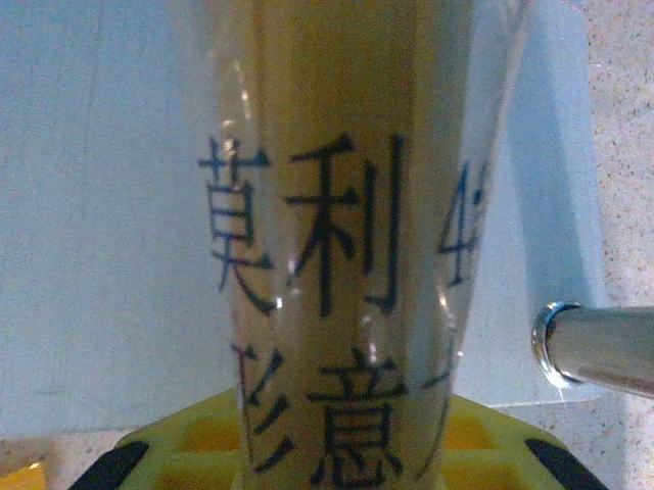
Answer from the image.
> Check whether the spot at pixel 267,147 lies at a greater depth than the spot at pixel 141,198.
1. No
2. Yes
1.
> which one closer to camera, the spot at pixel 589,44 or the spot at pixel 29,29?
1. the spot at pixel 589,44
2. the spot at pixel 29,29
2.
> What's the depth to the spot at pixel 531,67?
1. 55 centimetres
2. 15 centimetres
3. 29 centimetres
2.
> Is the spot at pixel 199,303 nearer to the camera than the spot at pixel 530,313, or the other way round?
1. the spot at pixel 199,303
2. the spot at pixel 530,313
1.
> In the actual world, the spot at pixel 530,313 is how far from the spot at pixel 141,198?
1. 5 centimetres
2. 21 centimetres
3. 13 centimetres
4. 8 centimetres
3.
